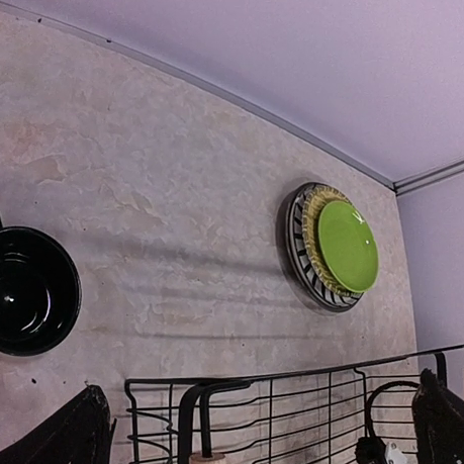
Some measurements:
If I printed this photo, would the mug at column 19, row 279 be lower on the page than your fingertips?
no
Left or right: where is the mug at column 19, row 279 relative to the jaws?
left
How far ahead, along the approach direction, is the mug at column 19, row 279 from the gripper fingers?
approximately 15.6 cm
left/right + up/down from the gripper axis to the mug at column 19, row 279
20.7 cm left, 6.8 cm down
